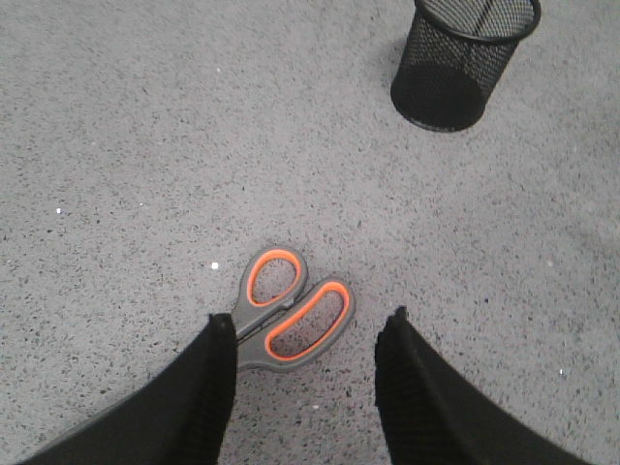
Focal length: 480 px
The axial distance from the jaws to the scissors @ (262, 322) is 0.158 m.
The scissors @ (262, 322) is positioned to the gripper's left.
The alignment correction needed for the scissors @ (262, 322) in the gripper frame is 0.028 m left and 0.096 m down.
